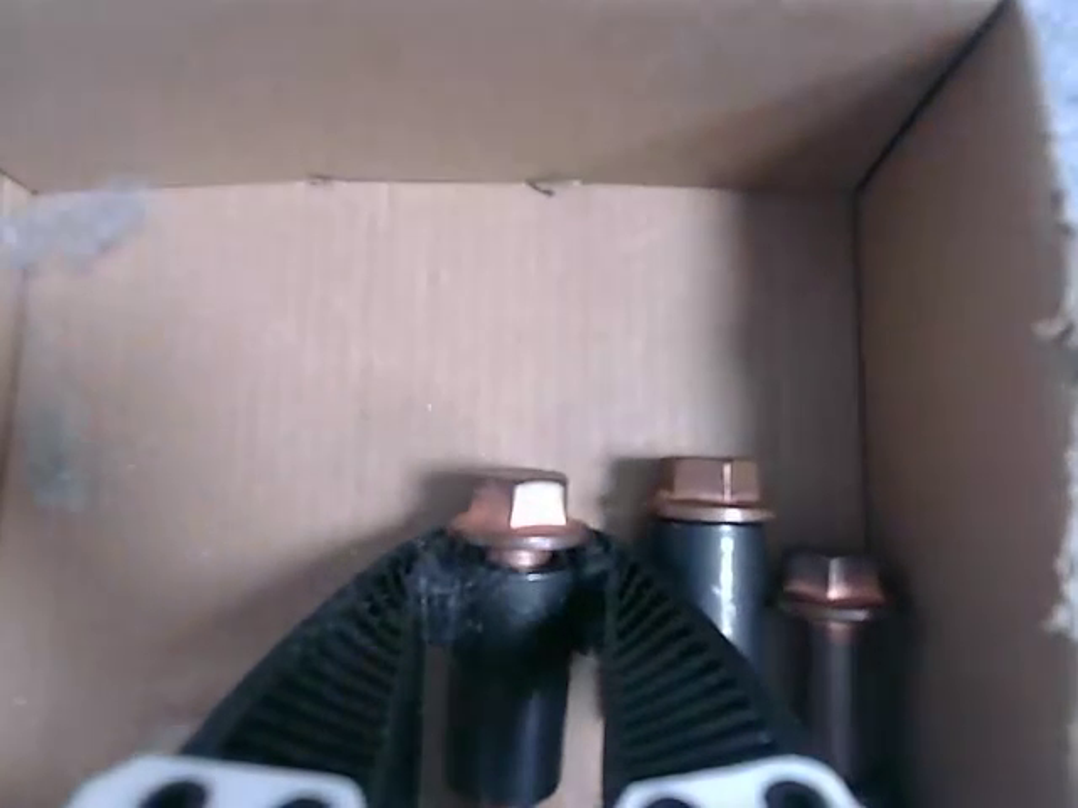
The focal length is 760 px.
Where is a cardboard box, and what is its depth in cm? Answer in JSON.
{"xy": [799, 265], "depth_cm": 13.3}
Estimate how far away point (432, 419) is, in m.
0.132
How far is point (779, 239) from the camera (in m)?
0.134
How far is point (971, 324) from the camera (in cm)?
10.1
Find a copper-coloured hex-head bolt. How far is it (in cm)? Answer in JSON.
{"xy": [701, 489], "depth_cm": 11.7}
